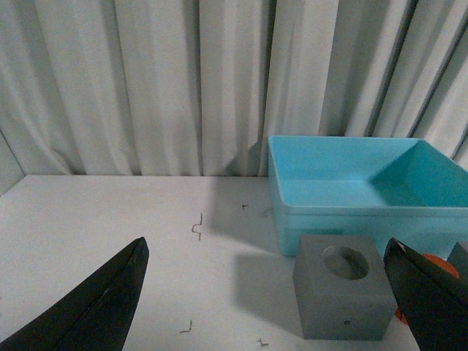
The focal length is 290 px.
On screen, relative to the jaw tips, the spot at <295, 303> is lower.
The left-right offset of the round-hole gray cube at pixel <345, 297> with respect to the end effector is 103 mm right.
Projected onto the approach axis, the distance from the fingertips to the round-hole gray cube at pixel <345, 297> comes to 115 mm.
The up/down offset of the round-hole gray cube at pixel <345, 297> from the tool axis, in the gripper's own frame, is 178 mm down.
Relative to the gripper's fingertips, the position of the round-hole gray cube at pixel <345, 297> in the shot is lower.
